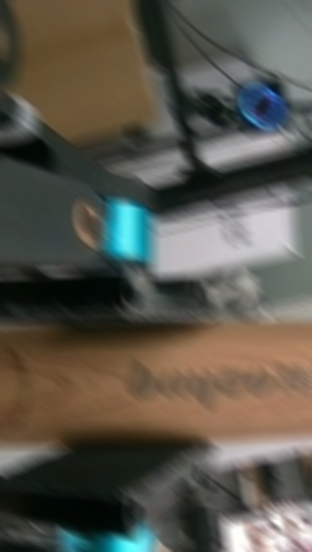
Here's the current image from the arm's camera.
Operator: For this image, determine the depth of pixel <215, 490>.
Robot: approximately 2.66 metres
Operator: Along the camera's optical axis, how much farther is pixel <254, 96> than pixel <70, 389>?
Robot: approximately 1.21 metres
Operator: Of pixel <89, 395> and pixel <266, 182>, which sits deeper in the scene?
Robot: pixel <266, 182>
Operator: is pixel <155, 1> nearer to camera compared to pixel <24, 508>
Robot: no
